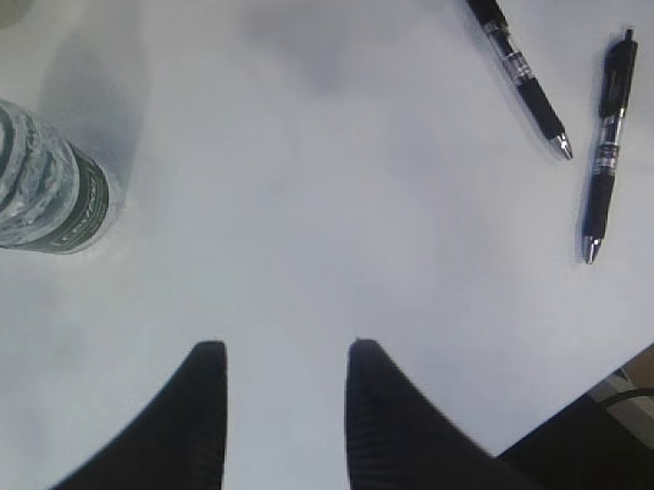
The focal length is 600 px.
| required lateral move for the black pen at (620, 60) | Right |
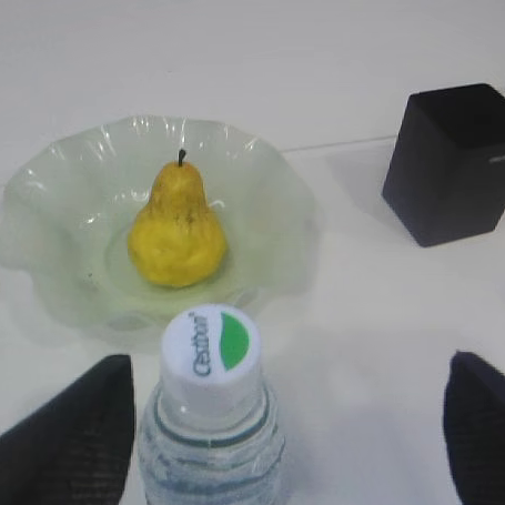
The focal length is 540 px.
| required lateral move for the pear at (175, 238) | Left |
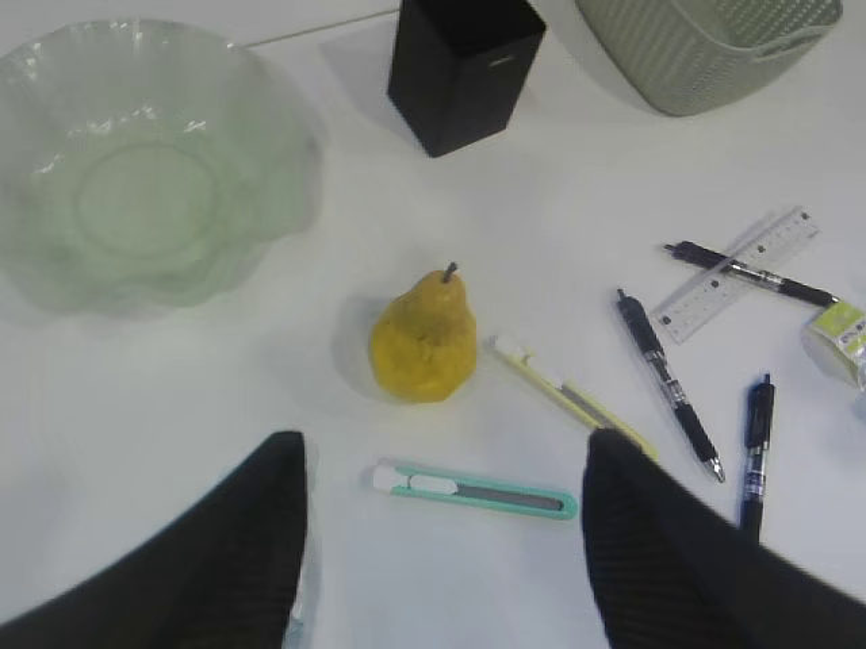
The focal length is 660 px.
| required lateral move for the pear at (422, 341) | Left |
